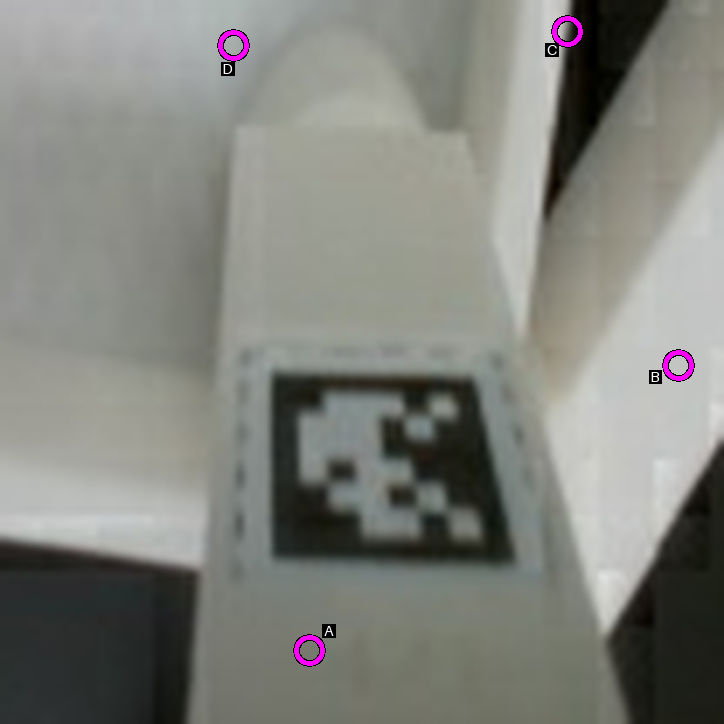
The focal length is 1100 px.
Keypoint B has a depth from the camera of 164 mm.
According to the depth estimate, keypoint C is 180 mm from the camera.
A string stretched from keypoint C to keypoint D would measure 55 mm.
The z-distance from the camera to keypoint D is 170 mm.
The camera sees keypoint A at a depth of 84 mm.
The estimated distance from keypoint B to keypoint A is 95 mm.
